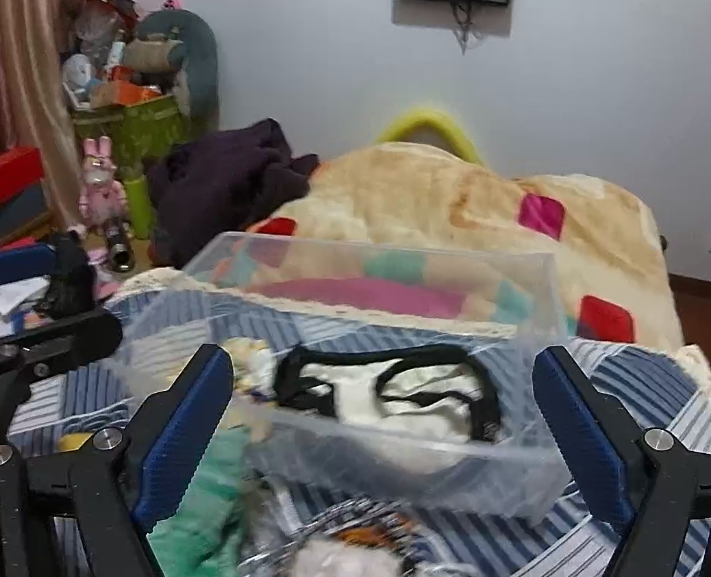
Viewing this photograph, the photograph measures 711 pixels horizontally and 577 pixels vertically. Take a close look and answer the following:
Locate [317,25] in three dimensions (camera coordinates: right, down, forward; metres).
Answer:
(-0.155, -0.969, 1.356)

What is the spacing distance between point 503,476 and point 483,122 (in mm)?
1430

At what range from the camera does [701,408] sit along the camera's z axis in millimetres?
211

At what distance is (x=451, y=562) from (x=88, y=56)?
7.014ft

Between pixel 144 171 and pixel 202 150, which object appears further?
pixel 144 171

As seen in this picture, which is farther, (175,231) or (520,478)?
(175,231)

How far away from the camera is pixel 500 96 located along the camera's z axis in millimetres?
1299

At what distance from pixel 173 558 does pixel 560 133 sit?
5.075 feet

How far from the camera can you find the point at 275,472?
23.1 centimetres

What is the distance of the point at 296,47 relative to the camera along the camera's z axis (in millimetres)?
1431

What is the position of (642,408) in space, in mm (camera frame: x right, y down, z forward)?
(182, 83, 220)

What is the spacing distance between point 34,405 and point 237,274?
0.733 feet

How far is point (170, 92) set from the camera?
4.860ft

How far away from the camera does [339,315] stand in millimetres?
356

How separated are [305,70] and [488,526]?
1.624 m

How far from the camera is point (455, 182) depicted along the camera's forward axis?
73.3 centimetres

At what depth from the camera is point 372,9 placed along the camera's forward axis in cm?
126.4

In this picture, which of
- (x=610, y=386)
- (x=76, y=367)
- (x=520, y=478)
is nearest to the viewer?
(x=76, y=367)

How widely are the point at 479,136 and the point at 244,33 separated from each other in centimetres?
102.8

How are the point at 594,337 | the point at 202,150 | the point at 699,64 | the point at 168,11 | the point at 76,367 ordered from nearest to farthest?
the point at 76,367
the point at 594,337
the point at 202,150
the point at 699,64
the point at 168,11

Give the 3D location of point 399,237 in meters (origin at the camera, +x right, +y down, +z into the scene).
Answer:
(0.070, -0.080, 0.671)

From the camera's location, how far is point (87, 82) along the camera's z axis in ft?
4.602

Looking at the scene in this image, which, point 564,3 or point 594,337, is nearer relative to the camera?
point 594,337
